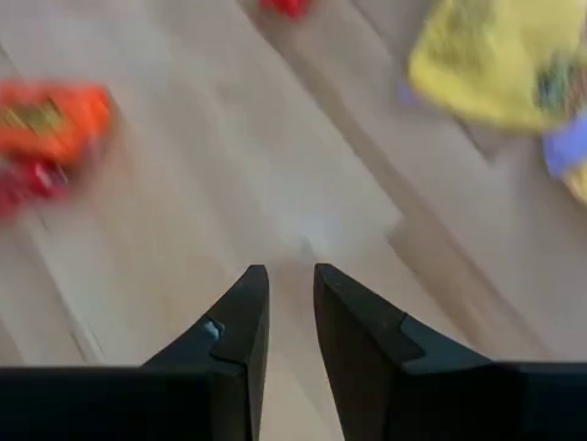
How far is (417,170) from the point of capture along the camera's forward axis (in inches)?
7.50

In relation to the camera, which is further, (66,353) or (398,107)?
(66,353)

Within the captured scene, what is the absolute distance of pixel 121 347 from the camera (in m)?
0.211

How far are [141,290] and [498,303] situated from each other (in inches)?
6.88

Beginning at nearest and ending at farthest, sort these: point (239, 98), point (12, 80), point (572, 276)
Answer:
point (572, 276)
point (239, 98)
point (12, 80)

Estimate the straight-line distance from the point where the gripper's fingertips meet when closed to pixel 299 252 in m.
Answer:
0.088

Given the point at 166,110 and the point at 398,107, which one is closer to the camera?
the point at 398,107

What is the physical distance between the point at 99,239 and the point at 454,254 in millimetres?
184

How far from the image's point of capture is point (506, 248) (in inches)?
7.18

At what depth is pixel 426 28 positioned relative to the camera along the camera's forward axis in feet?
0.594

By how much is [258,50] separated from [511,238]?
15.1 cm

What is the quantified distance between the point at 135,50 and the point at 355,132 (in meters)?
0.134

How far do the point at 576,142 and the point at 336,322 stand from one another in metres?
0.146

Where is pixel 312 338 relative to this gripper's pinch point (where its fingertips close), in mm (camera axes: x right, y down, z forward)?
(7, 39, 85)

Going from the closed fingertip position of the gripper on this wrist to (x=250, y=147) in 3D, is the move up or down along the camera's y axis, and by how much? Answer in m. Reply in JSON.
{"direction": "up", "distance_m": 0.055}

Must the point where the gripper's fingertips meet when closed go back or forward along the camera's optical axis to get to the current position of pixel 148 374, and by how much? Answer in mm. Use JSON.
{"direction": "back", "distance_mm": 76}

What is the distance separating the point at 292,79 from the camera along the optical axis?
0.666 feet

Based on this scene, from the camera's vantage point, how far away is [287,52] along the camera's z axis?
0.204 meters

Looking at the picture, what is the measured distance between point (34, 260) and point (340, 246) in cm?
17.8

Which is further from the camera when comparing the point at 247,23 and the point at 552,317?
the point at 247,23

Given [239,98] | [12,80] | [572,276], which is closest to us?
[572,276]

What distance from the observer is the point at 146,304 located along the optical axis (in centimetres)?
21.0

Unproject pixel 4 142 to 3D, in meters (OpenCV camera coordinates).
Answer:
(-0.155, -0.042, 0.200)

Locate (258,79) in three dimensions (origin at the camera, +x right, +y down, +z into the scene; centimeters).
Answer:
(-1.8, -7.3, 20.6)

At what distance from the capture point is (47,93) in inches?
8.44

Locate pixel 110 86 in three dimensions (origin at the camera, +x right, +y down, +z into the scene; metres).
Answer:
(-0.105, -0.077, 0.221)

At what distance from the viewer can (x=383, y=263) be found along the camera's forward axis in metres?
0.191
